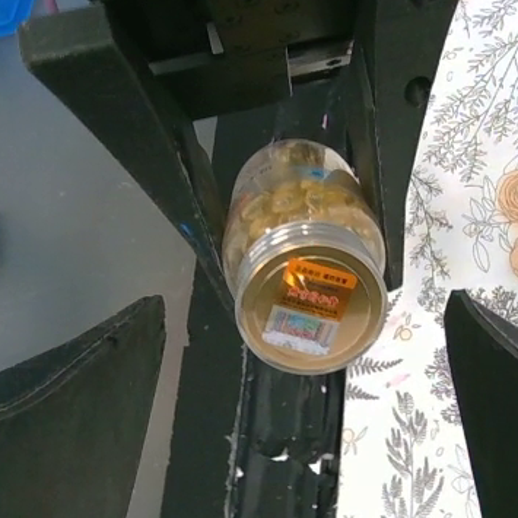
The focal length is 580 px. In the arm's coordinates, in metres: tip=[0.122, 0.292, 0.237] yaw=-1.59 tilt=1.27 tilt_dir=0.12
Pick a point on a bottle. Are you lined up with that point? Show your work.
Bottle: pixel (304, 251)
Where the gripper would land if lowered vertically: (306, 309)
Gap right in the image: about 0.005 m
Gap up in the image: about 0.012 m
Image right, in the arm's axes = (cos(yaw), sin(yaw)) = (cos(-1.59), sin(-1.59)) = (-0.019, -1.000)
Image up, in the arm's axes = (-sin(yaw), cos(yaw)) = (1.000, -0.019)
Move = gap right * image right + gap up * image up = 0.005 * (-0.019, -1.000) + 0.012 * (1.000, -0.019) = (0.012, -0.005) m
Goal = tip + move = (0.122, 0.292) + (0.012, -0.005) = (0.134, 0.287) m
Distance to move = sqrt(0.012^2 + (-0.005)^2) = 0.013 m
Lined up (within 0.02 m)? 0.013 < 0.02, so yes
